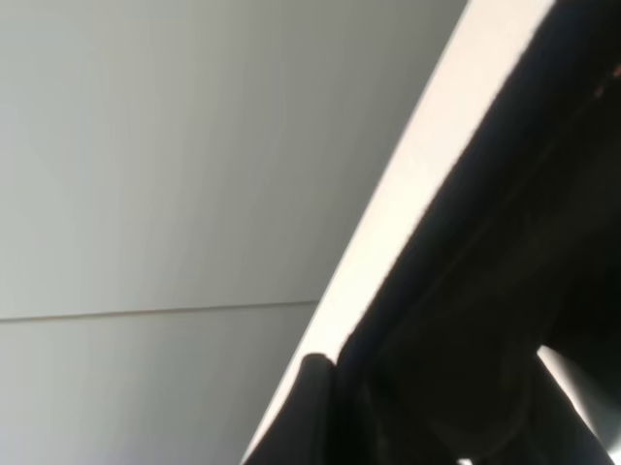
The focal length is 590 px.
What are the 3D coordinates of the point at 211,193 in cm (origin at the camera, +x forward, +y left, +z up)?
(52.6, 9.4, 3.8)

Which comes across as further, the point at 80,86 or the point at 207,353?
the point at 207,353

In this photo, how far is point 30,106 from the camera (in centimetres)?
40.7

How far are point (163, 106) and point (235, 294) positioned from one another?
0.216m

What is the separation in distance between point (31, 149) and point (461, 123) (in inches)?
11.86

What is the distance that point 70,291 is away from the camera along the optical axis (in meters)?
0.510

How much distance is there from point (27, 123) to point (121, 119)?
6.5 cm

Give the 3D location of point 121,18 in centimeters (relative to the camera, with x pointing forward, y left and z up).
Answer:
(40.9, 13.4, 15.0)

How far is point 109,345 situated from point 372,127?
1.067 feet

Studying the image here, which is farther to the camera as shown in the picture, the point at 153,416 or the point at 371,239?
the point at 153,416

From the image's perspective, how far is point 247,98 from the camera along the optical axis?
49.2 cm

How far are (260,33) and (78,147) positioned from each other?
166 mm

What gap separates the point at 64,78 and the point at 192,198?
0.486 ft

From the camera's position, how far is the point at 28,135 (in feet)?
1.371

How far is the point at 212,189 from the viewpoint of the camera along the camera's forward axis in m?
0.524

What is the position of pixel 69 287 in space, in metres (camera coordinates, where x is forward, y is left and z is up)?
(0.508, 0.211, -0.044)

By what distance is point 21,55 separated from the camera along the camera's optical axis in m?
0.384

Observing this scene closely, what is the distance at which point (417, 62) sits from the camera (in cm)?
53.0

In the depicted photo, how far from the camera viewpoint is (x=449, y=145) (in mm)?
385

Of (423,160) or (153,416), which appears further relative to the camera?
(153,416)

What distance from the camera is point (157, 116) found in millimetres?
464
